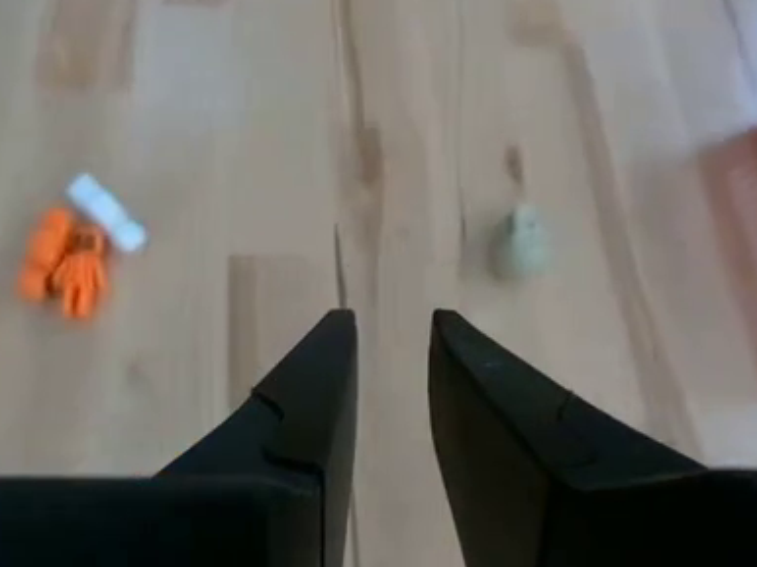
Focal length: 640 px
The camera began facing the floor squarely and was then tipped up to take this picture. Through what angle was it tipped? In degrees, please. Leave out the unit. 21
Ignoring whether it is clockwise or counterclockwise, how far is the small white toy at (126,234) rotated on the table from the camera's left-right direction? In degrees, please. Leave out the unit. 41
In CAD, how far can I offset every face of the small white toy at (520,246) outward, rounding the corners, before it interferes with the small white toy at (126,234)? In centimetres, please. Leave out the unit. 14.3
